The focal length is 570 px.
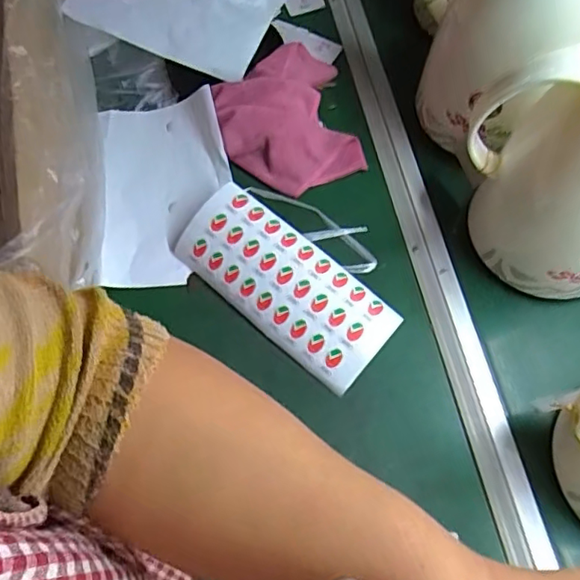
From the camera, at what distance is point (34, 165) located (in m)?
0.52

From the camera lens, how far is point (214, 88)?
25.01 inches

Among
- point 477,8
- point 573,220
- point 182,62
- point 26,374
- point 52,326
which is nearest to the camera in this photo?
point 26,374

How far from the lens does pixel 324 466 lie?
0.813 feet

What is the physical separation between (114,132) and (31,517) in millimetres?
531

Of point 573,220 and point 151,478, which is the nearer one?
point 151,478

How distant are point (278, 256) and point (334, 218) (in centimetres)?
9.1

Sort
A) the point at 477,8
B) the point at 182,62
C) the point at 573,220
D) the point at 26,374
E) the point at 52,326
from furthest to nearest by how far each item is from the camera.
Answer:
1. the point at 182,62
2. the point at 477,8
3. the point at 573,220
4. the point at 52,326
5. the point at 26,374

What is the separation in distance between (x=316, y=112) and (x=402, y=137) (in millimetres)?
107

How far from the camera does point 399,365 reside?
553mm

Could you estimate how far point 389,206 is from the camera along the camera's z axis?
62.3 centimetres

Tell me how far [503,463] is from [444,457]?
0.05 meters

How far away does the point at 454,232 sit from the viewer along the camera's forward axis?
0.60 metres

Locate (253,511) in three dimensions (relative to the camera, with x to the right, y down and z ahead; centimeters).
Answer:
(-1.5, 9.2, 23.4)

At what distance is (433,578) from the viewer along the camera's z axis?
0.22 m

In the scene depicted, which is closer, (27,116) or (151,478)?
(151,478)

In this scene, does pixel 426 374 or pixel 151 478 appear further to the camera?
pixel 426 374

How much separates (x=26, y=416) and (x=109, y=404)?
0.03 meters

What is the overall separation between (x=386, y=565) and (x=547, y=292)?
1.354ft

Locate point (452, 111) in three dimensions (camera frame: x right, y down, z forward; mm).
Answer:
(173, -190, 604)

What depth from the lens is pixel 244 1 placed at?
2.401ft

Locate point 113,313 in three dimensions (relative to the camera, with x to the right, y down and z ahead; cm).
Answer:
(-8.3, 1.1, 26.9)

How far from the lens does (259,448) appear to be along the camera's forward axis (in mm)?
247
